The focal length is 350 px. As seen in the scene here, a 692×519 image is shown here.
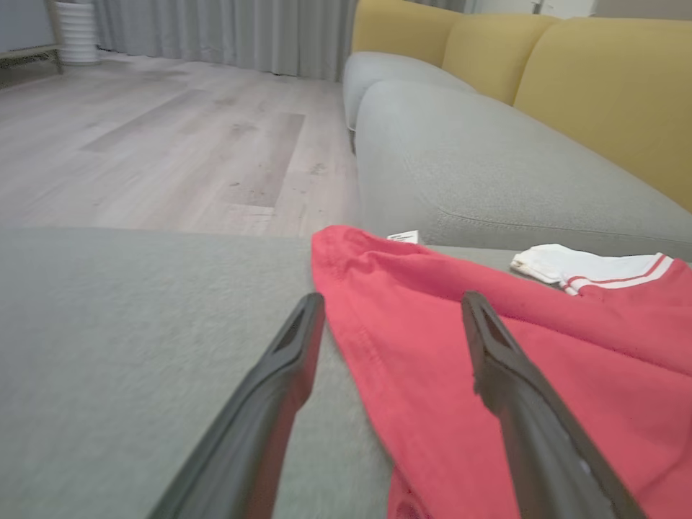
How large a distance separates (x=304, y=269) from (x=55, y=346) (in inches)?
5.43

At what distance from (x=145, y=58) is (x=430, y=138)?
3219mm

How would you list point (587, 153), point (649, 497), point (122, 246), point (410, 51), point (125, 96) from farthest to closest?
point (410, 51) > point (125, 96) > point (587, 153) > point (122, 246) > point (649, 497)

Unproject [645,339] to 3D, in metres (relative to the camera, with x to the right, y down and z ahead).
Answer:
(0.160, 0.043, 0.167)

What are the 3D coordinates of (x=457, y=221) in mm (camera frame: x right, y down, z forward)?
(150, -51, 465)

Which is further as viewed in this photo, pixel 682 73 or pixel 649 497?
pixel 682 73

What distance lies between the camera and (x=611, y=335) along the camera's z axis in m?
0.17

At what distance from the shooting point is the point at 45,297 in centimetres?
21.5

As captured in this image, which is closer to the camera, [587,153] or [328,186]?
[587,153]

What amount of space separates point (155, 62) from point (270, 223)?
265.3cm

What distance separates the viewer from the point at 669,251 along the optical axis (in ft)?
1.56

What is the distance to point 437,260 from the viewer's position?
0.734ft

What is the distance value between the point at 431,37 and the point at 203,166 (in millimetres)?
1822

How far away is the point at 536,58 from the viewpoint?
4.066 ft

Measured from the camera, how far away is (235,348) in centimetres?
18.7

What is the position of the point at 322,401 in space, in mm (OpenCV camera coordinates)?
(-11, 65, 161)

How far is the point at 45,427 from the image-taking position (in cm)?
14.7

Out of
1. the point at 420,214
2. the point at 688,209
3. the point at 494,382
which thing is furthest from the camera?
the point at 688,209

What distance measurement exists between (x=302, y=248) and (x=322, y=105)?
2364 millimetres

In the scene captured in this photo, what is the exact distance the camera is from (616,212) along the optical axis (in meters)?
0.49

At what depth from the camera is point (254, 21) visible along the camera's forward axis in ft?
9.96

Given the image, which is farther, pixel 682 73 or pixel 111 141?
pixel 111 141
